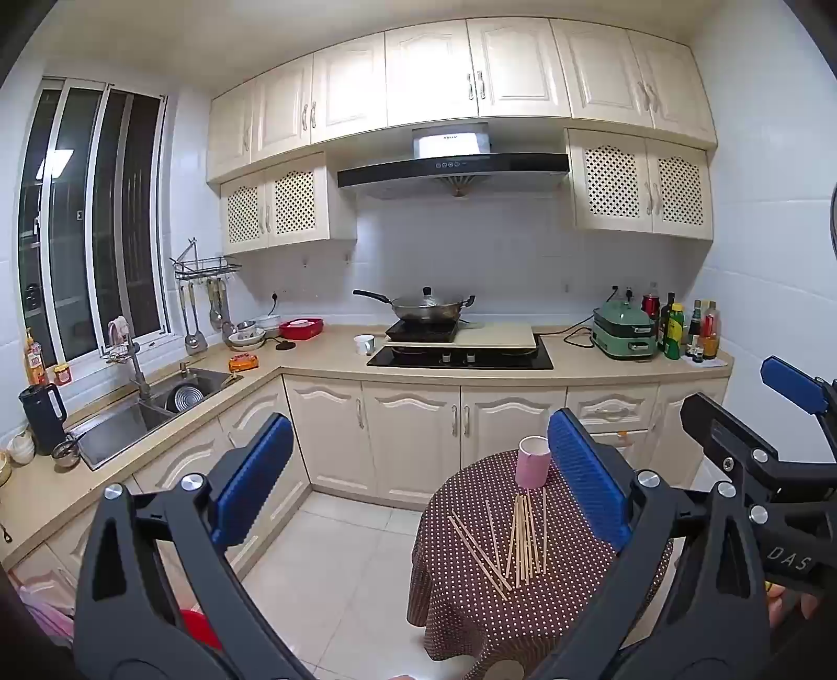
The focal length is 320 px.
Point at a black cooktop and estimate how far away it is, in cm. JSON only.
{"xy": [402, 357], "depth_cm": 138.7}
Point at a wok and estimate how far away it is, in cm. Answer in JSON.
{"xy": [428, 308], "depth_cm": 134.0}
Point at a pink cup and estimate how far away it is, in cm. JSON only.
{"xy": [533, 449], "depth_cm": 70.2}
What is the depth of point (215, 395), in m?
1.026
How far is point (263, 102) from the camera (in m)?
1.212
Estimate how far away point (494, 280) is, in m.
1.614
